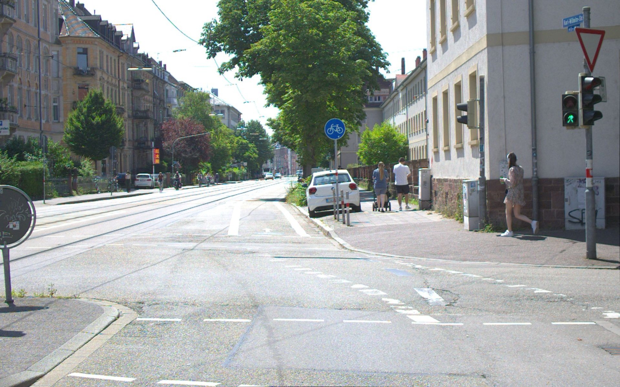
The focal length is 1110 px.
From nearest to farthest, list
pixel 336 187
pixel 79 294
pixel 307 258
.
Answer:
pixel 79 294 → pixel 307 258 → pixel 336 187

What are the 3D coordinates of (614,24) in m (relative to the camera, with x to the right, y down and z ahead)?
(6.19, -3.31, 22.34)

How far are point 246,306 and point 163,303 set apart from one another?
97cm

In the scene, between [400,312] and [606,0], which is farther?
[606,0]

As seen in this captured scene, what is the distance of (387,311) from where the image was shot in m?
12.2

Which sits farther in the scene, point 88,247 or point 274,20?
point 274,20

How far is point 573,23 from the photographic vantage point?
18872mm

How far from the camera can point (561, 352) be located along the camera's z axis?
31.2 feet

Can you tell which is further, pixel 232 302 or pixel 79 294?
pixel 79 294

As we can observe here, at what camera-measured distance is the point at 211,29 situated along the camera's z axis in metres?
61.2

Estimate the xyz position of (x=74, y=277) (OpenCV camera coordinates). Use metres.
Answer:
(-3.27, 1.23, 15.45)

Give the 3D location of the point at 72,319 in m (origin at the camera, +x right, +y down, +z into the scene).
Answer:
(-2.32, 1.27, 10.89)

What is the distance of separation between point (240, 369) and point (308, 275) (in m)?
7.54

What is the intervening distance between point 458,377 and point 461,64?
2141 cm

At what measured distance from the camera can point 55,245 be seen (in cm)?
2309

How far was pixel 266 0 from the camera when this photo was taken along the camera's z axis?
199ft

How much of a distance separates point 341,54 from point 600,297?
133ft

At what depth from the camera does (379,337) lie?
10.4 m

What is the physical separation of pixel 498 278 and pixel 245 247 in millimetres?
7937

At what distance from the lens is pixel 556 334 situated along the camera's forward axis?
34.3 feet

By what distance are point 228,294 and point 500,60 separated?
38.6 feet

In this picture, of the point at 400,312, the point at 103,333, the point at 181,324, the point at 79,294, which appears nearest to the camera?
the point at 103,333

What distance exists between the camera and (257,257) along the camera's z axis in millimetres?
19561
